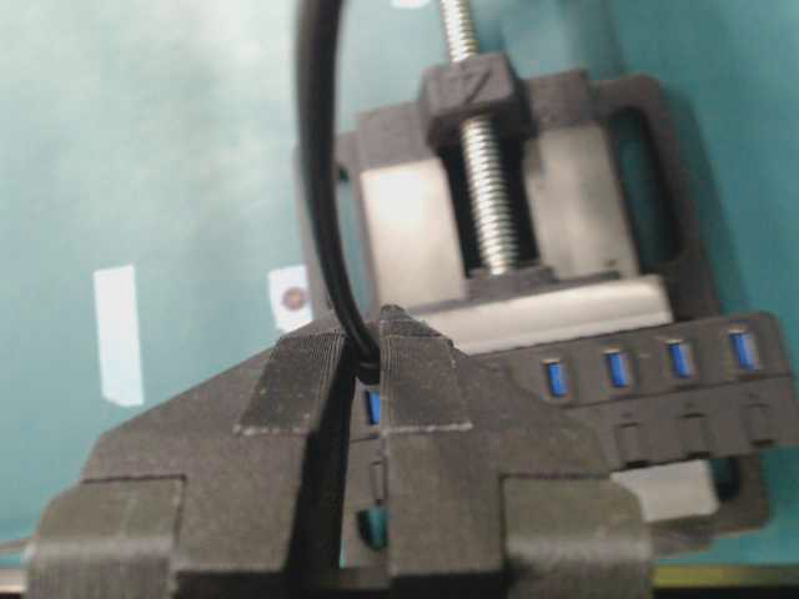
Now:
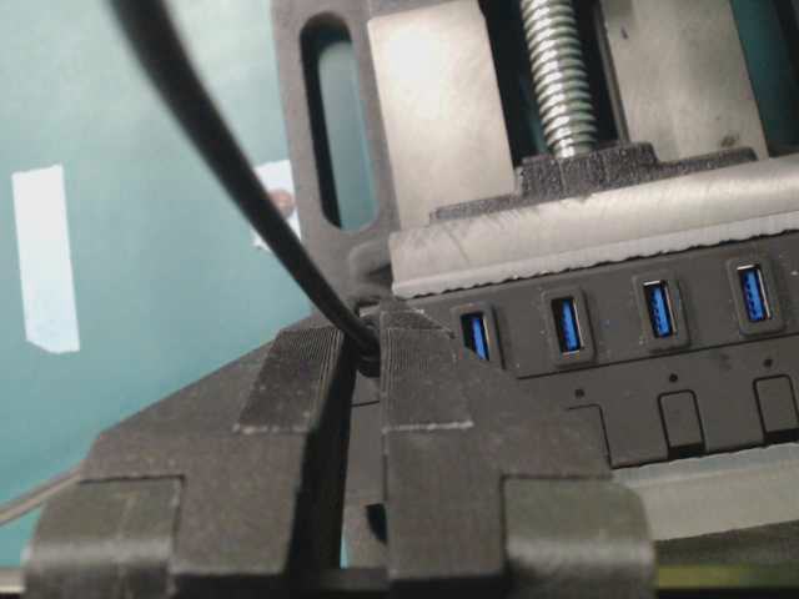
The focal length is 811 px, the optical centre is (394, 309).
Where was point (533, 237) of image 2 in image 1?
[473, 329]
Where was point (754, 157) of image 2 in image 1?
[624, 276]
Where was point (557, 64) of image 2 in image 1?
[491, 210]
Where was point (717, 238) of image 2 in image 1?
[595, 332]
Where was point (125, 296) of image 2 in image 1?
[178, 364]
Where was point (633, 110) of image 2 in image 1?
[546, 240]
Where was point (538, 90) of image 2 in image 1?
[476, 226]
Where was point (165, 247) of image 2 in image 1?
[209, 328]
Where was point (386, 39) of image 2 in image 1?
[376, 185]
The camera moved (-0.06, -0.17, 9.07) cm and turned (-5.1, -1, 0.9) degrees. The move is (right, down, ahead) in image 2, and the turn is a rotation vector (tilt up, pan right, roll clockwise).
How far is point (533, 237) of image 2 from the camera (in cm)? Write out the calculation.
Match in image 1: (473, 329)
Lens distortion: small
Corrected for the turn = (473, 329) rotated by (5.1, 1, -0.9) degrees = (487, 255)
Shift in x = 487 - 533 = -46 px
Pixels from centre = 487 - 394 = 93 px
Depth = (focal length * move right - pixels from centre * move ahead) / shift = (811 * (-0.06) - 93 * 9.07) / (-46) = (-48.66 - 843.51) / (-46) = -892.17 / (-46) = 19.4 cm
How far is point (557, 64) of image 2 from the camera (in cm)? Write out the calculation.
Match in image 1: (491, 210)
Lens distortion: small
Corrected for the turn = (491, 210) rotated by (5.1, 1, -0.9) degrees = (505, 134)
Shift in y = 134 - 64 = 70 px
Pixels from centre = 134 - 309 = -175 px
Depth = (focal length * move down - pixels from centre * move ahead) / shift = (811 * (-0.17) - (-175) * 9.07) / 70 = (-137.87 - (-1587.25)) / 70 = 1449.38 / 70 = 20.7 cm
